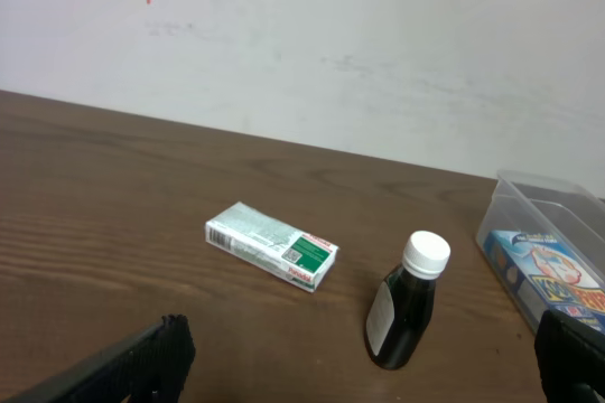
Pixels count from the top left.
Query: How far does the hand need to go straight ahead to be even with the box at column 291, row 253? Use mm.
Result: Around 209 mm to go.
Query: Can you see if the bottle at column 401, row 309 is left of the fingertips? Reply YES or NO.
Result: NO
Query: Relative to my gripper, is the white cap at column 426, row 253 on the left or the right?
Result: I'd say right.
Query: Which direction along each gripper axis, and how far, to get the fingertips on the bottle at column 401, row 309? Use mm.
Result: You'd move 34 mm right, 112 mm down and 130 mm forward.
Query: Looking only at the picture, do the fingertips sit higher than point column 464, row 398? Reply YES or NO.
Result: YES.
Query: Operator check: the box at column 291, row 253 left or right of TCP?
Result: Easy: left.
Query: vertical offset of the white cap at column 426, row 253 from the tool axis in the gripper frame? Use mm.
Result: Move 66 mm down.
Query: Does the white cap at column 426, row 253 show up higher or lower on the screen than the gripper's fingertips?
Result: In the picture, the white cap at column 426, row 253 appears higher than the gripper's fingertips.
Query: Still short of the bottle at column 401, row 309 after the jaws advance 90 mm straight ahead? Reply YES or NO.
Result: YES
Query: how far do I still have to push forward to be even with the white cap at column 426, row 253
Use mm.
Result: Looks like 133 mm.
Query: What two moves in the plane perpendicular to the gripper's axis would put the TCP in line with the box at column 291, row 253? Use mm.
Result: The alignment correction needed for the box at column 291, row 253 in the tool frame is 58 mm left and 118 mm down.
